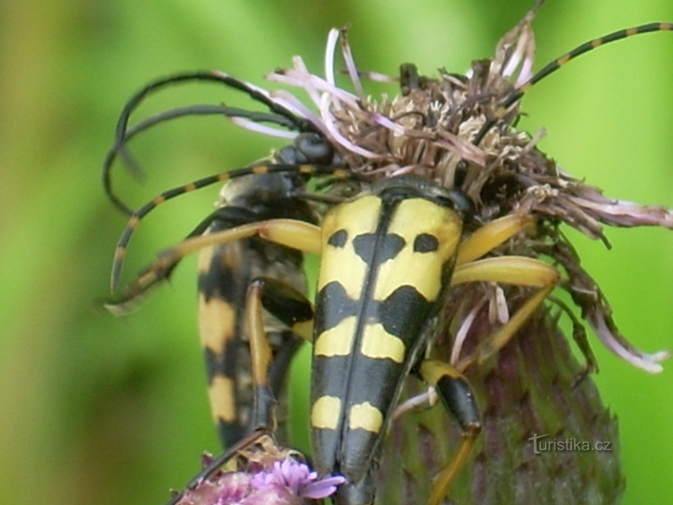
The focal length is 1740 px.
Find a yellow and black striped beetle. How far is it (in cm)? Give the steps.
Position in the image: (237, 255)
Edges: (229, 77), (243, 436)
Size in pixels = √((243 - 229)² + (436 - 77)²) = 359 px
Real size ≈ 1.3 cm
Distance = focal length · real size / size in pixels = 1740 · 1.3 / 359 = 6.3 cm
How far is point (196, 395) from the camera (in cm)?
7.9
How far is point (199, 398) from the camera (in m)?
0.08
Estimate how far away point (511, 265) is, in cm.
5.9
